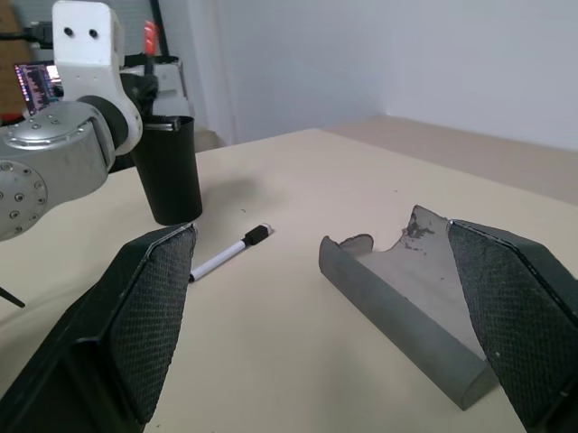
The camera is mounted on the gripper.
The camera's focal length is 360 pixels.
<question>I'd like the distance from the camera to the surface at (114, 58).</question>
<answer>~28.1 centimetres</answer>
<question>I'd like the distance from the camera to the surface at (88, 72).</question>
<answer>~27.9 centimetres</answer>
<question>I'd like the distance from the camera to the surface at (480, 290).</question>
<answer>~8.2 centimetres</answer>
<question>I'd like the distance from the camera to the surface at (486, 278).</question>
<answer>~8.0 centimetres</answer>
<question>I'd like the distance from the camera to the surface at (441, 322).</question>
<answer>~24.7 centimetres</answer>
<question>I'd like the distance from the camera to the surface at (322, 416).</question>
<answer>~19.7 centimetres</answer>
